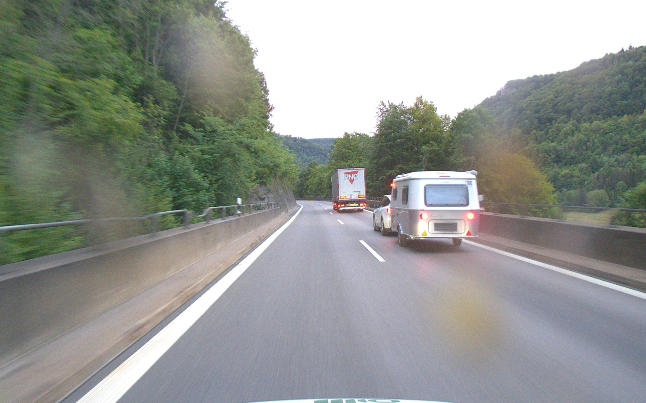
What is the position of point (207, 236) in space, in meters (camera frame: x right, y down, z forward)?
(-2.94, 0.88, 13.18)

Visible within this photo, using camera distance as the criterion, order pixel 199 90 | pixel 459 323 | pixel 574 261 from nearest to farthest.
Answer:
pixel 459 323, pixel 574 261, pixel 199 90

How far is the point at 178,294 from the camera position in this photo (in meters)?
7.92

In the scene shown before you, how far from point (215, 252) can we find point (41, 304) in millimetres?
9010

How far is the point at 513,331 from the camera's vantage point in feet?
20.7

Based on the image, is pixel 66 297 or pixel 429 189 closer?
pixel 66 297

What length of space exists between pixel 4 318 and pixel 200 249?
26.1ft

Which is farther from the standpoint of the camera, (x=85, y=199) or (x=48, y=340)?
(x=85, y=199)

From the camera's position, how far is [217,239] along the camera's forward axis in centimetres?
1455

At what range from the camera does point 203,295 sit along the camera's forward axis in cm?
872

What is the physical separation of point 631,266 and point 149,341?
932cm

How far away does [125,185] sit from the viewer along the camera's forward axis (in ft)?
104

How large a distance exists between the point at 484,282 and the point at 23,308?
7596 millimetres

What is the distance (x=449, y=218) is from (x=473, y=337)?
8576 mm

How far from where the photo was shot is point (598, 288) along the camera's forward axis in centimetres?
921

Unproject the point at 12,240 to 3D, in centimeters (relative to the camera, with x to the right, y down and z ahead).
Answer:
(-682, 87, 1173)

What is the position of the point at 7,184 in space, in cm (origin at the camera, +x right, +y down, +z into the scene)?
(-685, -27, 1161)

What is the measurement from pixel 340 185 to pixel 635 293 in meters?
40.4

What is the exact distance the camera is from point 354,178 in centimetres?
4901

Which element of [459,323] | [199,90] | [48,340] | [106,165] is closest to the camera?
[48,340]

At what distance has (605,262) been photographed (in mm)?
11304

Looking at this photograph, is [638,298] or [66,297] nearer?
[66,297]

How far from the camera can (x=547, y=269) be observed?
1149cm
